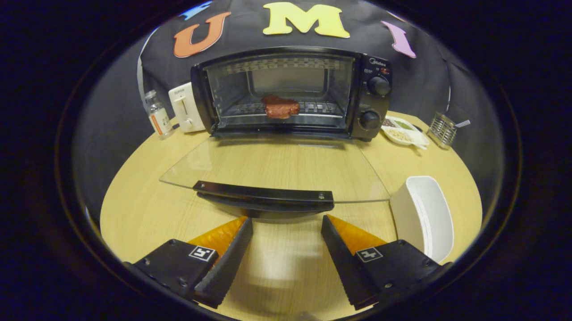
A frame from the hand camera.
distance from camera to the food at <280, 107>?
22.8 cm from the camera.
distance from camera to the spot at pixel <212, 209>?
15.4 cm from the camera.
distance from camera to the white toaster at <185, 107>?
26.3 cm from the camera.
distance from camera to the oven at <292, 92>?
39.3 cm from the camera.
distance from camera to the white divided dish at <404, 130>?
28.9 cm from the camera.
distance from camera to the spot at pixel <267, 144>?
27.0 cm from the camera.
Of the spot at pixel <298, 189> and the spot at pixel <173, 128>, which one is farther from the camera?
I think the spot at pixel <173, 128>.
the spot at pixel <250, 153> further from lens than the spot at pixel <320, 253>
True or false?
True
